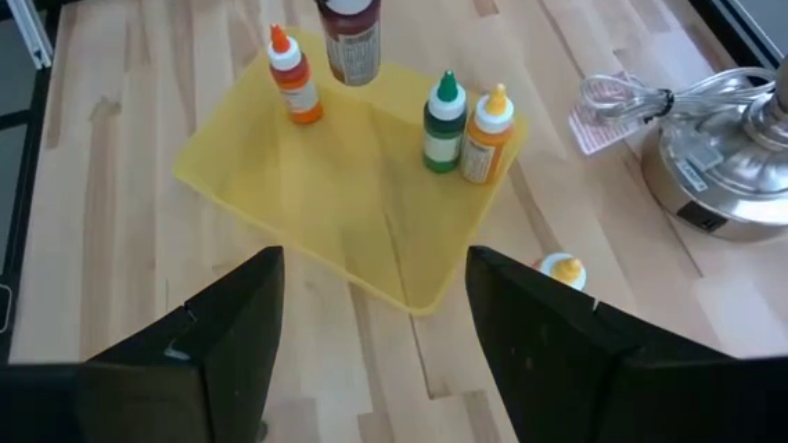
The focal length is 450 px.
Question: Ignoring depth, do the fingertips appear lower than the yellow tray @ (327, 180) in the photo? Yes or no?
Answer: Yes.

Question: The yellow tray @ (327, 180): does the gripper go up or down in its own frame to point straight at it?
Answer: down

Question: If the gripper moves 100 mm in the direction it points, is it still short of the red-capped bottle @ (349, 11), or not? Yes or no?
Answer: Yes.

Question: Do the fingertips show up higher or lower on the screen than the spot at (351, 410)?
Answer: Higher.

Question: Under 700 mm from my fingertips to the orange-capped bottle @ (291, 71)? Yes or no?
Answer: Yes.

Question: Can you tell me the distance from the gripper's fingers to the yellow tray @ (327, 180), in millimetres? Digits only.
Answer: 330

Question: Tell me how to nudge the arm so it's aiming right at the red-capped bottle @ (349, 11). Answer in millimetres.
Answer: 7 left and 62 up

